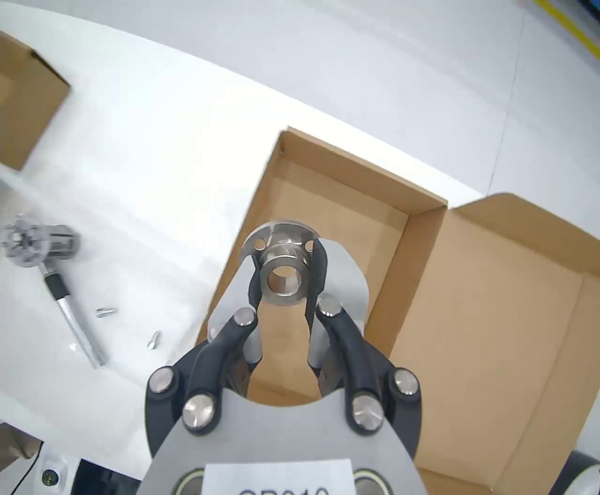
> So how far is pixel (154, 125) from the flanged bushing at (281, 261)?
301 millimetres
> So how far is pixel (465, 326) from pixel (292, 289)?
242 millimetres
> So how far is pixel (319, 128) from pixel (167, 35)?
1069 millimetres
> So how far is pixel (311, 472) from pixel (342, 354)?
31 millimetres
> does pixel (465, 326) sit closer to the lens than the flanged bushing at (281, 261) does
no
